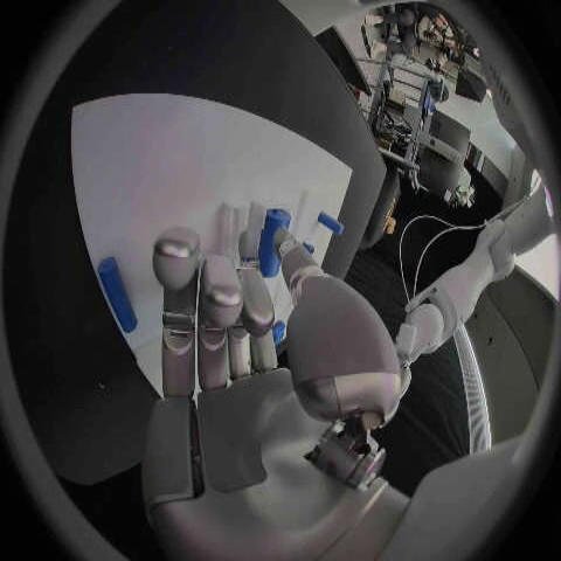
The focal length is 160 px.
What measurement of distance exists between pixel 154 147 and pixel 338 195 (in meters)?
0.290

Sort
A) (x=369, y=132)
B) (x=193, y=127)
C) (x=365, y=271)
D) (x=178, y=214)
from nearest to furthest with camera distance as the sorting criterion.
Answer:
(x=193, y=127) → (x=178, y=214) → (x=369, y=132) → (x=365, y=271)

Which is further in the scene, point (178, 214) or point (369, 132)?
point (369, 132)

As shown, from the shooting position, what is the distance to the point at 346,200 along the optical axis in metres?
0.323

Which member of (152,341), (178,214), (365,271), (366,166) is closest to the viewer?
(178,214)

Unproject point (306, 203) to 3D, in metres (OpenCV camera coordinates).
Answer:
(0.043, -0.085, 0.207)

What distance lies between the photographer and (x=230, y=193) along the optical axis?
12.4 centimetres

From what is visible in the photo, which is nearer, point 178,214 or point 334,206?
point 178,214

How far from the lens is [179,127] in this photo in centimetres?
7.2

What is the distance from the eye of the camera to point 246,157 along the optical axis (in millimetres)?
117

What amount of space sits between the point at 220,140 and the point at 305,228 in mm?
163

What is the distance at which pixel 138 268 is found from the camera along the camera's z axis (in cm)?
9.3

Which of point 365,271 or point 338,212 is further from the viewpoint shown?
point 365,271

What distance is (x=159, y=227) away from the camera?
9.4 cm

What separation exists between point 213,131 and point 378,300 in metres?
2.017

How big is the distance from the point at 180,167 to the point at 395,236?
340.6cm

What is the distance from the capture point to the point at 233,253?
151mm

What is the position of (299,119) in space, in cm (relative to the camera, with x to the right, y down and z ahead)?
(2.6, -14.1, 13.7)

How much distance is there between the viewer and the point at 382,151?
84.0 cm

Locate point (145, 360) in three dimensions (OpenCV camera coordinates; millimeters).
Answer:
(-142, 70, 127)

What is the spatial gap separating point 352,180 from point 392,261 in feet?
10.189

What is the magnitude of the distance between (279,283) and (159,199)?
0.202 metres

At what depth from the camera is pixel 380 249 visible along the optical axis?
8.903 ft
